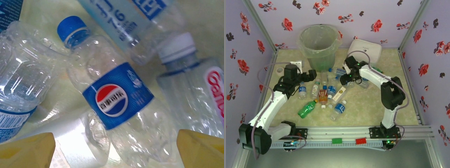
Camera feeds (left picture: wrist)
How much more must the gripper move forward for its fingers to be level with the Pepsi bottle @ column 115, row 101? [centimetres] Roughly 2.5 centimetres.
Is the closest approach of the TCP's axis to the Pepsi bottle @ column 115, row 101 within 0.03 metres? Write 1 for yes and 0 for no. 1
